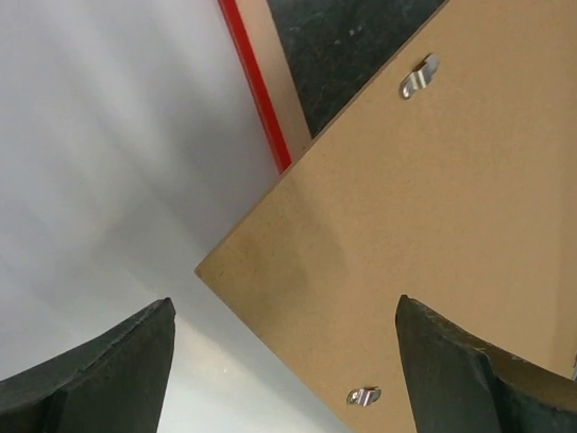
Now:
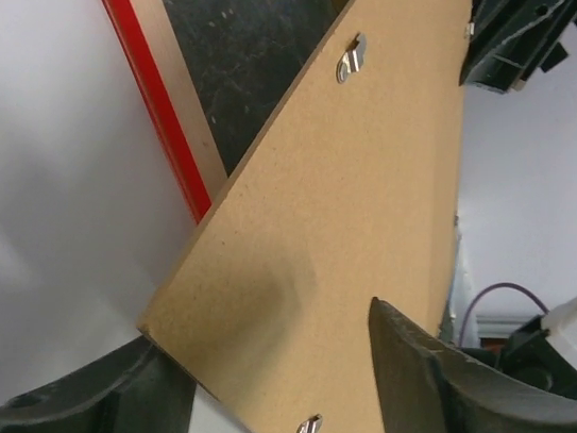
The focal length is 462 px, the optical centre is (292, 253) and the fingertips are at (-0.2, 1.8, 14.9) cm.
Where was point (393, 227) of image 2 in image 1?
[490, 236]
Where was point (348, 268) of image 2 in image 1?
[417, 262]
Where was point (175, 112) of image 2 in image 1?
[279, 123]
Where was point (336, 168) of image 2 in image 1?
[400, 178]
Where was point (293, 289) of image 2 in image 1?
[344, 270]
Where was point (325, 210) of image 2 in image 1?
[386, 208]
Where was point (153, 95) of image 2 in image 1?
[263, 108]
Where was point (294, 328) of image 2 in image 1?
[346, 304]
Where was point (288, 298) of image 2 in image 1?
[337, 276]
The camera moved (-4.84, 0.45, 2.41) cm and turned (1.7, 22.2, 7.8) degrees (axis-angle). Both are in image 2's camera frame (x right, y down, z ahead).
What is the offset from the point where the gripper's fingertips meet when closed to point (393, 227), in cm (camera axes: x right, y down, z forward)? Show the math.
Match in image 1: (490, 236)
Lens distortion: small
Without the rotation = (490, 236) rotated by (-1.7, -22.2, -7.8) degrees = (298, 238)
Disparity in x = 298 - 393 = -95 px
Pixels from centre = 298 - 292 = 6 px
Depth = (focal length * move right - pixels from centre * move ahead) / disparity = (462 * (-4.84) - 6 * 2.41) / (-95) = (-2236.08 - 14.46) / (-95) = -2250.54 / (-95) = 23.7 cm
Right of the camera = (x - centre x) * depth / focal length = (393 - 292) * 23.7 / 462 = 5.2 cm
Down from the camera = (y - centre y) * depth / focal length = (227 - 253) * 23.7 / 462 = -1.3 cm
Offset = (right, down, depth) - fingertips = (5.2, -1.3, 23.7) - (-0.2, 1.8, 14.9) = (5.4, -3.1, 8.8) cm
Between the fingers? no
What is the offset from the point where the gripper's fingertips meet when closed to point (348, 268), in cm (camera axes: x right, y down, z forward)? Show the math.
Match in image 1: (417, 262)
Lens distortion: small
Without the rotation = (417, 262) rotated by (-1.7, -22.2, -7.8) degrees = (236, 271)
Disparity in x = 236 - 348 = -112 px
Pixels from centre = 236 - 292 = -56 px
Depth = (focal length * move right - pixels from centre * move ahead) / disparity = (462 * (-4.84) - (-56) * 2.41) / (-112) = (-2236.08 - (-134.96)) / (-112) = -2101.12 / (-112) = 18.8 cm
Right of the camera = (x - centre x) * depth / focal length = (348 - 292) * 18.8 / 462 = 2.3 cm
Down from the camera = (y - centre y) * depth / focal length = (268 - 253) * 18.8 / 462 = 0.6 cm
Offset = (right, down, depth) - fingertips = (2.3, 0.6, 18.8) - (-0.2, 1.8, 14.9) = (2.5, -1.2, 3.9) cm
Between the fingers? no
